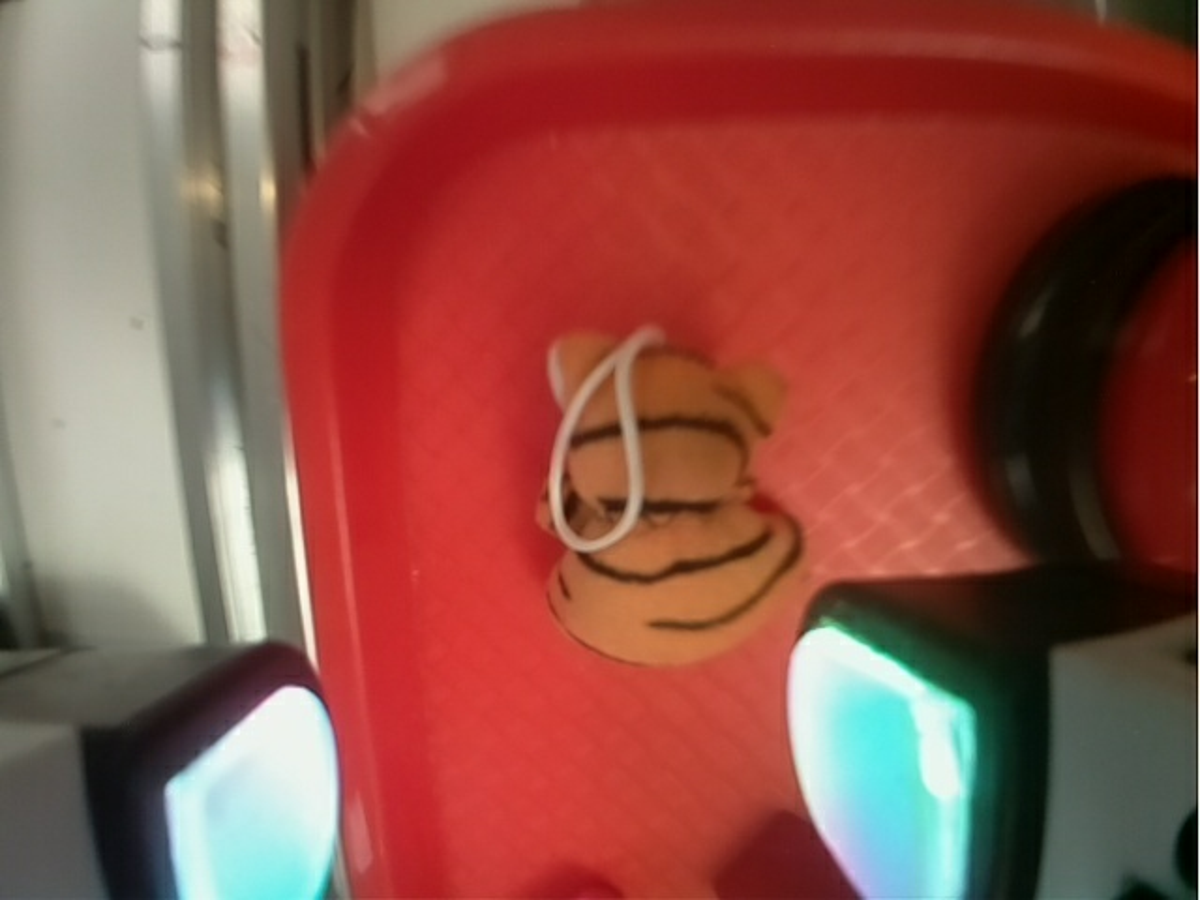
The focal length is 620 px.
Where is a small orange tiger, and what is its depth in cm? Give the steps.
Pixel: (662, 520)
Edge pixels: (653, 329), (681, 664)
Apparent size = √((681 - 653)² + (664 - 329)²) = 336 px
Physical size ≈ 5.2 cm
Distance = focal length × physical size / apparent size = 620 × 5.2 / 336 = 9.6 cm
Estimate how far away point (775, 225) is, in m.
0.116
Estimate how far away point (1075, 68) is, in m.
0.094
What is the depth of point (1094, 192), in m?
0.107
